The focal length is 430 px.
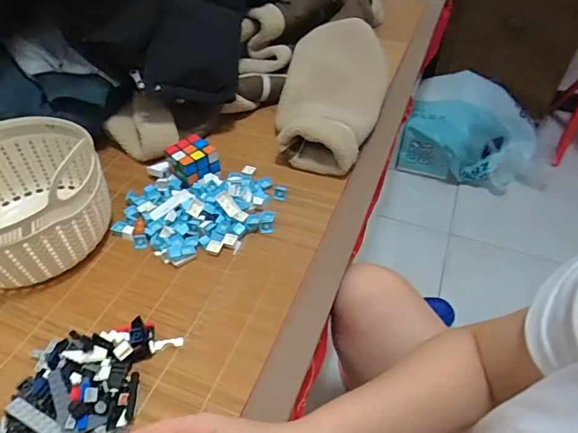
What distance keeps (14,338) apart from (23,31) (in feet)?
1.450

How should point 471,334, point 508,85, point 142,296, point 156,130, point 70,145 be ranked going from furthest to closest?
point 508,85
point 156,130
point 70,145
point 142,296
point 471,334

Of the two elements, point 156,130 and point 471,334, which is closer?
point 471,334

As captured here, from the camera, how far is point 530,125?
1478 mm

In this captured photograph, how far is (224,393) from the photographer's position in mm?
452

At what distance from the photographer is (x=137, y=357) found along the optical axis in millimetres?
473

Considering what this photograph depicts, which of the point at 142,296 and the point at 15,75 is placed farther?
the point at 15,75

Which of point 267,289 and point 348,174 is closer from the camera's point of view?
point 267,289

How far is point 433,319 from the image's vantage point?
0.545 meters

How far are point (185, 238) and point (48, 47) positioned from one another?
0.368 meters

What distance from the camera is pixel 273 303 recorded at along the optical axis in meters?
0.534

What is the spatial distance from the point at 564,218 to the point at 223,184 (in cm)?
111.6

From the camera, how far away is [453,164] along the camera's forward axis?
134.4 centimetres

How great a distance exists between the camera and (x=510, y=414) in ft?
1.004

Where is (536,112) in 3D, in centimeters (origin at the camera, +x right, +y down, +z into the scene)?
(91.9, -38.4, 158.2)

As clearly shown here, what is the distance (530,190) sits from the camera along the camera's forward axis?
135.6cm

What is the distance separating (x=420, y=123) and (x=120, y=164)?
92.6 centimetres

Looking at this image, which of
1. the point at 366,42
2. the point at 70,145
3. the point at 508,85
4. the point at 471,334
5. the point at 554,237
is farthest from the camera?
the point at 508,85

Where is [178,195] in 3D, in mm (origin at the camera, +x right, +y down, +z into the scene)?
(-166, -31, 642)

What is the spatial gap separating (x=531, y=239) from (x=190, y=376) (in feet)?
3.614

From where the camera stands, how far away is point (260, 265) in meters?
0.576

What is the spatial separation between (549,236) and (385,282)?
893 mm

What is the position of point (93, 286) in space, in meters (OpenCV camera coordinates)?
(-0.255, 0.092, 0.556)
